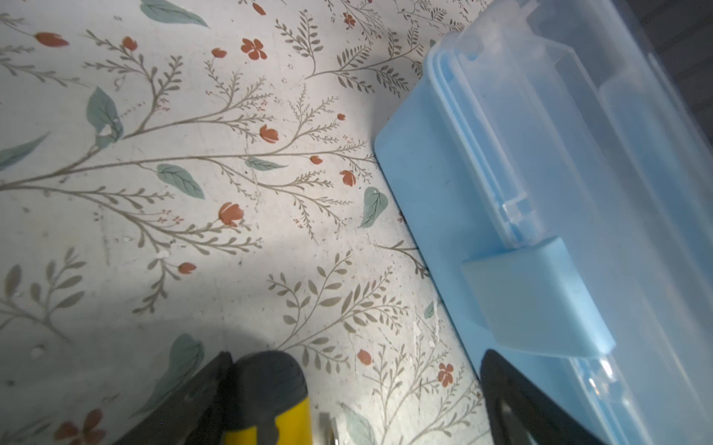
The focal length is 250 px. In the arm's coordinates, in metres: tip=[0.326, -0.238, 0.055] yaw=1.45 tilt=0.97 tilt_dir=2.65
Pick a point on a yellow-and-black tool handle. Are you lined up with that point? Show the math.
Yellow-and-black tool handle: pixel (270, 397)
Where the gripper would land if lowered straight down: (316, 359)
Error right in the picture ≈ -0.027 m
Error up in the picture ≈ -0.009 m
Picture right, in the arm's axes = (cos(yaw), sin(yaw)) = (cos(1.45), sin(1.45)) = (0.121, 0.993)
Picture up, in the arm's axes = (-sin(yaw), cos(yaw)) = (-0.993, 0.121)
Move = error right × picture right + error up × picture up = -0.027 × (0.121, 0.993) + (-0.009) × (-0.993, 0.121) = (0.006, -0.028) m
New position = tip + move = (0.326, -0.238) + (0.006, -0.028) = (0.332, -0.266) m
Length of the move = √(0.006² + (-0.028)²) = 0.029 m
Lined up (within 0.02 m)? 0.029 ≥ 0.02, so no
